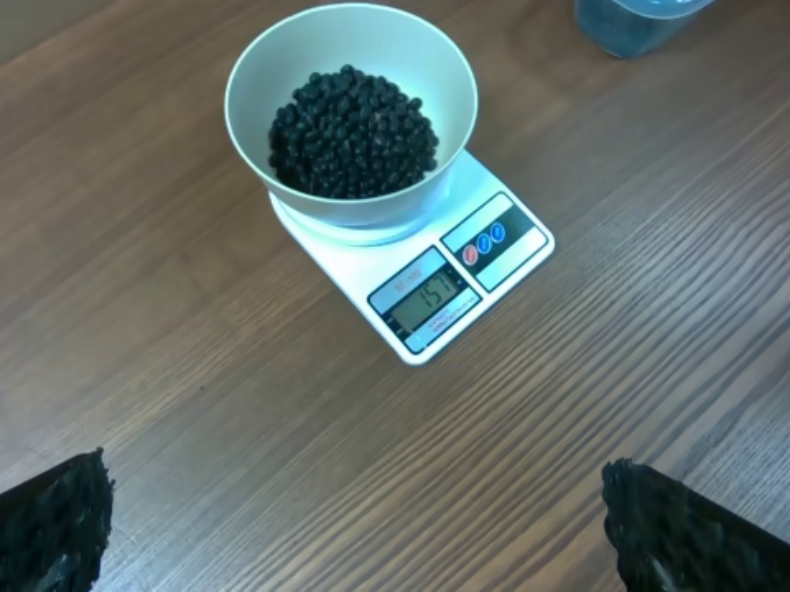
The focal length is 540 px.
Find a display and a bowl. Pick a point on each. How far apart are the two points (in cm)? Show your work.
Display: at (436, 290), depth: about 39.1 cm
Bowl: at (374, 38), depth: about 39.5 cm
Gap across the image: about 19.3 cm
Depth gap = 39.5 - 39.1 = 0.4 cm
Straight-line distance = sqrt(gap across the image^2 + depth gap^2) = sqrt(19.3^2 + 0.4^2) = 19.3 cm
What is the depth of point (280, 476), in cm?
36.6
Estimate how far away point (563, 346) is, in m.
0.40
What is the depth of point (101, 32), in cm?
51.0
